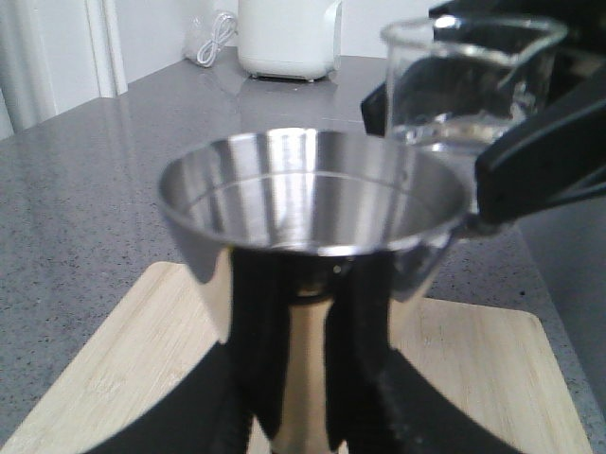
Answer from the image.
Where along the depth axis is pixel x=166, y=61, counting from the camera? 102.7 centimeters
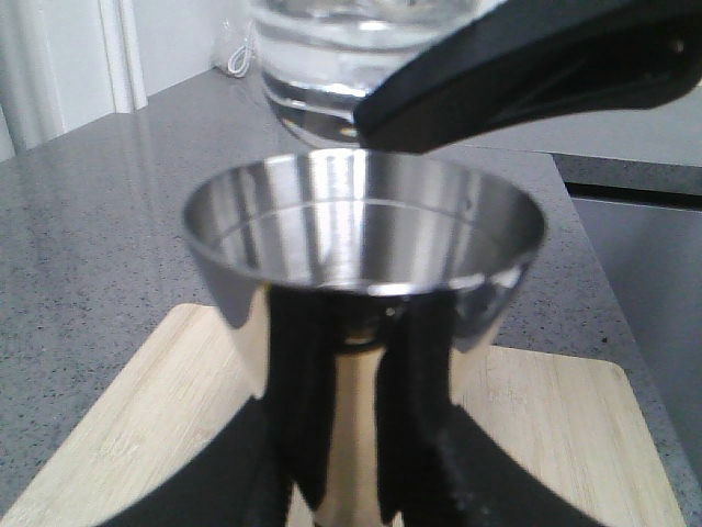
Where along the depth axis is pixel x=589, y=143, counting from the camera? 78.6 centimeters
